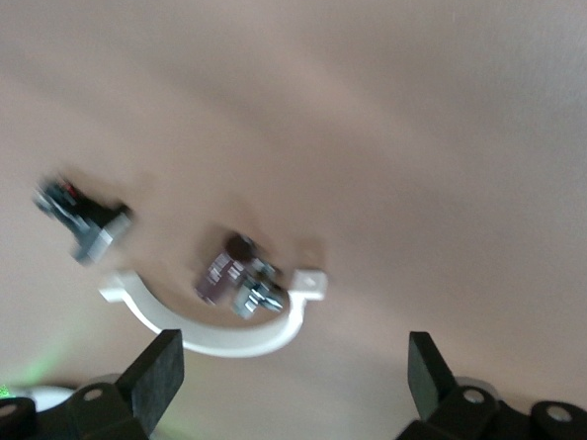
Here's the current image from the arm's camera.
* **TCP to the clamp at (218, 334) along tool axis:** 0.208m
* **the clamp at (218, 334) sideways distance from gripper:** left 0.090m
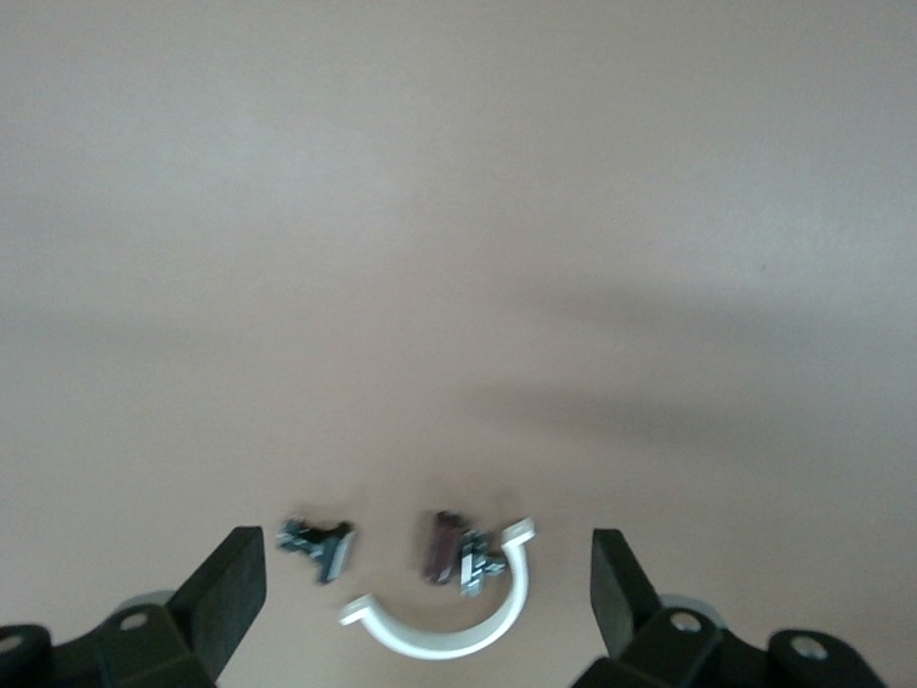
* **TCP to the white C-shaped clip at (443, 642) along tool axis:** 0.353m
